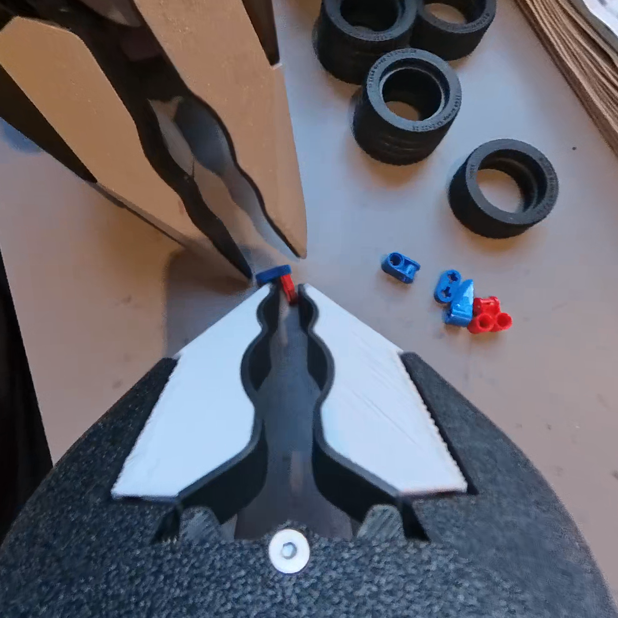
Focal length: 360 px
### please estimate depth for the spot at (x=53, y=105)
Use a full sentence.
The spot at (x=53, y=105) lies at roughly 4.1 inches from the camera.

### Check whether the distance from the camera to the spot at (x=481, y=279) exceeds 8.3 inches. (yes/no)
no

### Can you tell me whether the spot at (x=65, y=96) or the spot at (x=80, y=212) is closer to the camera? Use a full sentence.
Comparing how far the spot at (x=65, y=96) and the spot at (x=80, y=212) are from the camera, the nearer is the spot at (x=65, y=96).

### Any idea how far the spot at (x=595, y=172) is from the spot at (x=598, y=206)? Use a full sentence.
The direct distance between the spot at (x=595, y=172) and the spot at (x=598, y=206) works out to 0.7 inches.

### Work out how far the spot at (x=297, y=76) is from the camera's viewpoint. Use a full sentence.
From the viewpoint of this photo, the spot at (x=297, y=76) is 7.1 inches away.

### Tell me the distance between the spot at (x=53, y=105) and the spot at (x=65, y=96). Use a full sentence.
A straight line from the spot at (x=53, y=105) to the spot at (x=65, y=96) would be 0.2 inches long.

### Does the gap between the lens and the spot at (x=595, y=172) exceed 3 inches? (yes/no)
yes

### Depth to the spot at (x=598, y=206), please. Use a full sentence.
The picture puts the spot at (x=598, y=206) at a depth of 7.1 inches.

